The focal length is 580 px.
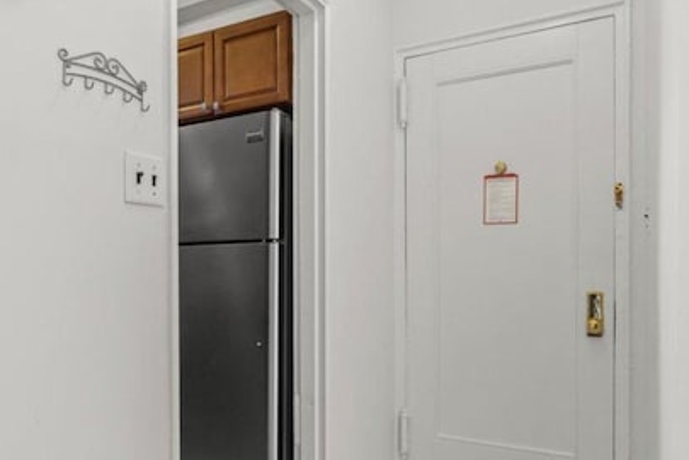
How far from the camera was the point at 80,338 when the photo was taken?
113 cm

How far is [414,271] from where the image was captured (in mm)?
2688

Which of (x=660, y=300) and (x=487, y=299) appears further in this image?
(x=487, y=299)

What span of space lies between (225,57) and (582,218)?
5.20 feet

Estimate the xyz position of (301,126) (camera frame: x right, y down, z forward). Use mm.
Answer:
(-158, -366, 2121)

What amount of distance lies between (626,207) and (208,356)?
1.73 metres

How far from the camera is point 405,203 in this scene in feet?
8.96

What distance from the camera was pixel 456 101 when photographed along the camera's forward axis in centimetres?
266

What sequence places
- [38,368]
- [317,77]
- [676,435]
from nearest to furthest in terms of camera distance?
[38,368] → [676,435] → [317,77]

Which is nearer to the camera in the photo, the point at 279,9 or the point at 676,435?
the point at 676,435

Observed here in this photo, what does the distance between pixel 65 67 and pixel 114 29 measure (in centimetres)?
18

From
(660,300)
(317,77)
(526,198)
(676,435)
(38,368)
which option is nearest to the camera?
(38,368)

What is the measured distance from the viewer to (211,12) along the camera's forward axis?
9.01 feet

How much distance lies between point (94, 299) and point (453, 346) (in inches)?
70.0

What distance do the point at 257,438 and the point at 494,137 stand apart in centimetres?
159

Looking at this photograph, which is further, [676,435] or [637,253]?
[637,253]

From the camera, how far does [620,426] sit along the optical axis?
228 centimetres

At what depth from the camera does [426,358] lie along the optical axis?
263 cm

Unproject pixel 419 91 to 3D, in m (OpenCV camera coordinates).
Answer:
(0.33, -0.62, 2.74)

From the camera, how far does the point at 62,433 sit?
1.07 metres

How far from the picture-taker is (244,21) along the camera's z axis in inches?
101

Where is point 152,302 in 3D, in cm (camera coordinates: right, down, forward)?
(-45, 17, 132)

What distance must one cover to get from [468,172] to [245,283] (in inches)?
43.4
